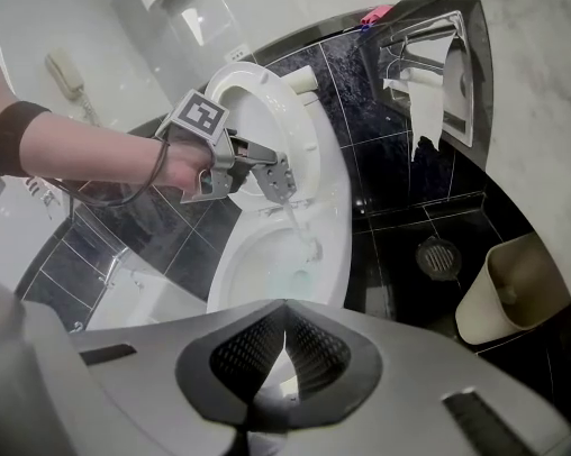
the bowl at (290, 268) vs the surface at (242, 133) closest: The surface at (242, 133)
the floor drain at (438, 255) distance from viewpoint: 57.3 centimeters
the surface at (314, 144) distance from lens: 39.0 centimeters
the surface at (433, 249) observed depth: 60.1 centimeters
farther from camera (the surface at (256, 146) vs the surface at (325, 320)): The surface at (256, 146)
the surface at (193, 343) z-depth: 5.5 centimeters
